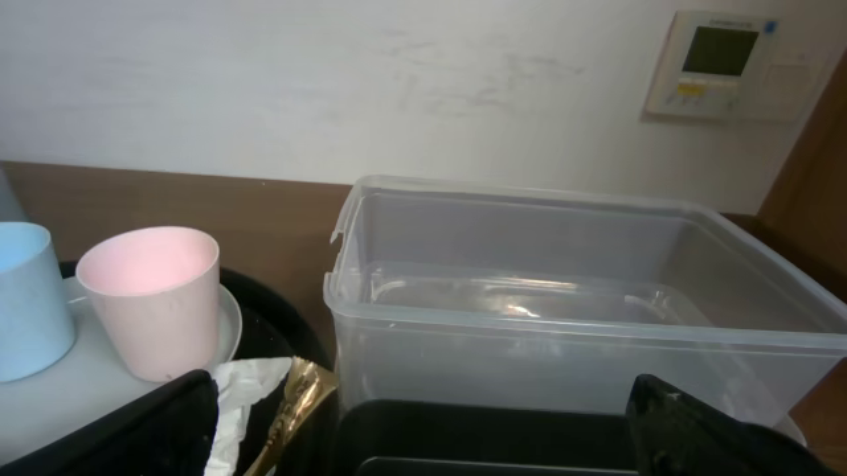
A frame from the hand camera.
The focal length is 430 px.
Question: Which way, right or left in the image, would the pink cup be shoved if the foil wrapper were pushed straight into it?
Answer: left

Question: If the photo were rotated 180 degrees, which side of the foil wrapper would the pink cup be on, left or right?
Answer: right

